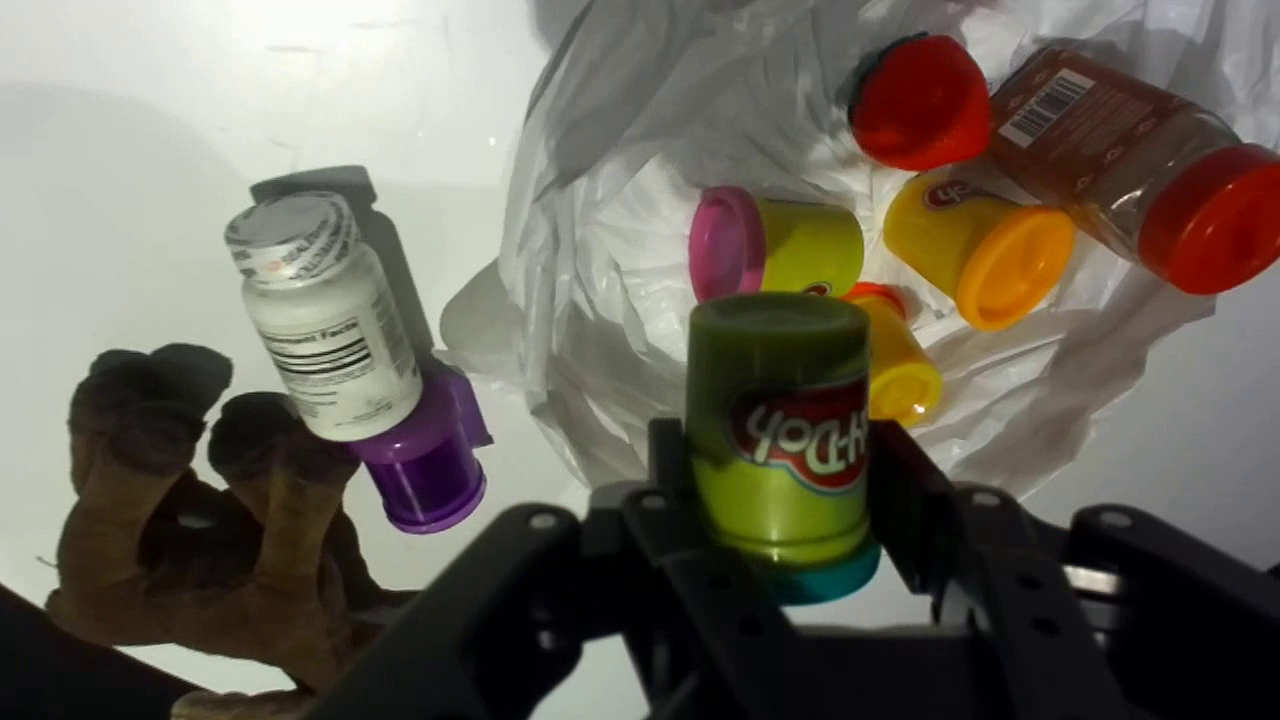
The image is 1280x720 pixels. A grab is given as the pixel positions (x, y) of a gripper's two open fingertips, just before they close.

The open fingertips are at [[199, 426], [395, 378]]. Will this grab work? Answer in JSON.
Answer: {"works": false, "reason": "finger_hits_object"}

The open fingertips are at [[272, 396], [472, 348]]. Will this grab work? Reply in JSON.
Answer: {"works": true}

